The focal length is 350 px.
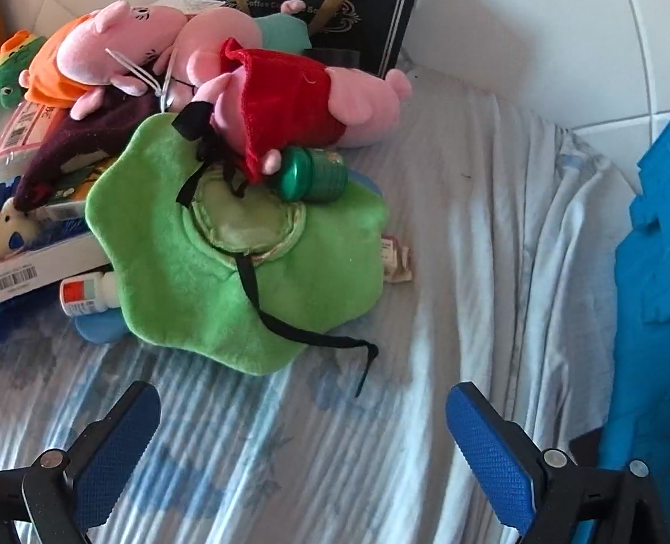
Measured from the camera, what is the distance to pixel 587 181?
0.376 metres

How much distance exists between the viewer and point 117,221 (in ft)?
0.601

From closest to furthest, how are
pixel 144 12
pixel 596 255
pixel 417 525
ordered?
pixel 417 525, pixel 144 12, pixel 596 255

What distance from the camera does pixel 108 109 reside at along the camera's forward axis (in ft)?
0.788

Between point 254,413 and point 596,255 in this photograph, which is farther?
point 596,255

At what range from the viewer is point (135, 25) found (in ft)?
0.620

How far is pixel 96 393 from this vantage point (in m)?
0.180

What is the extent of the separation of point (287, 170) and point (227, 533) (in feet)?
0.778

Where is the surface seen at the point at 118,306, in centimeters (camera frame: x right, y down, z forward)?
(-14.0, 2.1, 19.3)

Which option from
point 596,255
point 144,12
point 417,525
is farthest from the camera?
point 596,255

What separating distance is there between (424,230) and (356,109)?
0.114 m

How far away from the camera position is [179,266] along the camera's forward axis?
195 mm

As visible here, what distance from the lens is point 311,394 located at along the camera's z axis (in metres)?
0.208

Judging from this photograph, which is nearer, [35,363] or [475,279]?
[35,363]

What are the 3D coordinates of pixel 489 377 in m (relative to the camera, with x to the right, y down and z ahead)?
(0.110, 0.073, 0.218)

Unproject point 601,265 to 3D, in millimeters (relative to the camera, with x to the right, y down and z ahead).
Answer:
(316, -11, 321)

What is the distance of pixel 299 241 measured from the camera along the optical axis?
22.2 cm

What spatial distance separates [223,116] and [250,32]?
106mm

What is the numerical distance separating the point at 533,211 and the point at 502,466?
0.326 meters

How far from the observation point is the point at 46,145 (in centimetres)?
19.8

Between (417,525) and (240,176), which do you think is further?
(240,176)

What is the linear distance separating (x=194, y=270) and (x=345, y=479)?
15.8 centimetres

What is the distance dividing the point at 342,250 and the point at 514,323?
152 mm
